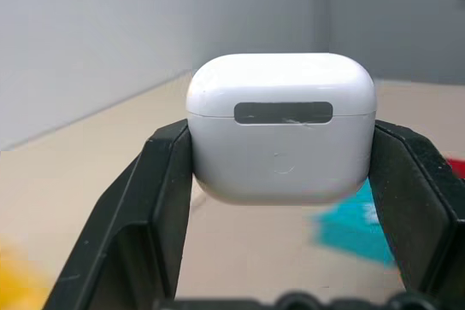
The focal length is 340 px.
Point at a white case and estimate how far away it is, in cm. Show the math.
Pixel: (281, 125)
Edge pixels: (190, 128), (373, 128)
Apparent size = 373 - 190 = 183 px
Real size ≈ 4.6 cm
Distance from the camera = focal length * real size / apparent size = 340 * 4.6 / 183 = 8.5 cm
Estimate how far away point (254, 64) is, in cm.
8.5
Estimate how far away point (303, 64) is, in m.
0.084
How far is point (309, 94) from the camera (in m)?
0.081
